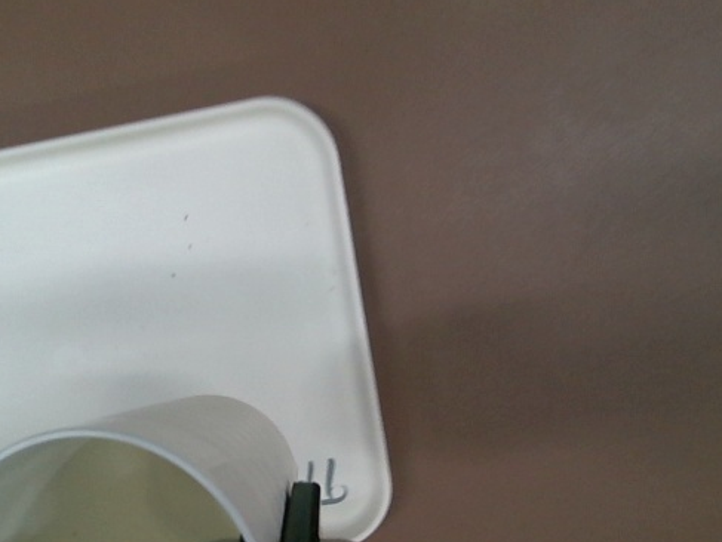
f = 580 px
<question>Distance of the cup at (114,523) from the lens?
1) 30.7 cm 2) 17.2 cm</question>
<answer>2</answer>
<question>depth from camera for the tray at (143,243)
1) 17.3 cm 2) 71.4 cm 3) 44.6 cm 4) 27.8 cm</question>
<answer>4</answer>
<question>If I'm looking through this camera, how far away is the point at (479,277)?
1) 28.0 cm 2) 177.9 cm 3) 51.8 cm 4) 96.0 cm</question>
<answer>1</answer>
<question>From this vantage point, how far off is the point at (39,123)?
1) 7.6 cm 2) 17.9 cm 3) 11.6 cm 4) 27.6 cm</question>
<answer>4</answer>
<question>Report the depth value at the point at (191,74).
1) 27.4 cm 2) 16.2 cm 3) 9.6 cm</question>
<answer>1</answer>
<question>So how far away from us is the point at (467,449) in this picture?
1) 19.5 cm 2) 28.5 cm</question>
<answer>2</answer>
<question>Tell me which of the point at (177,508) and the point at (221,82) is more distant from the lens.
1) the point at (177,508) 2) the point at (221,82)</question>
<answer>2</answer>
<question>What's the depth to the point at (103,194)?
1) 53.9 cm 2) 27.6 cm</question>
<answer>2</answer>
